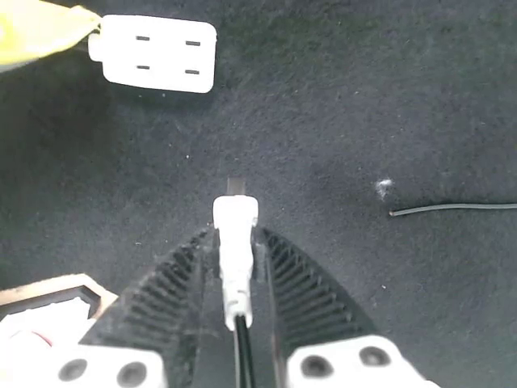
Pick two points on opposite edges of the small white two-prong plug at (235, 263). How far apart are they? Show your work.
Actual size: about 4.2 cm
Opposite edges: (235, 195), (235, 316)
Size in the image = 316 - 195 = 121 px
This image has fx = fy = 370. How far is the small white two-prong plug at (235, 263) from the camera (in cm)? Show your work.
Depth = focal length * actual size / size in the image = 370 * 4.2 / 121 = 12.8 cm
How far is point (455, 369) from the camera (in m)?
0.264
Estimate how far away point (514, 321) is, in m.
0.253
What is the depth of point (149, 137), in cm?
19.2
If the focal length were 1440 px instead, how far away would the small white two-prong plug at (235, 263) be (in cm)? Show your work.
Depth = focal length * actual size / size in the image = 1440 * 4.2 / 121 = 50.0 cm
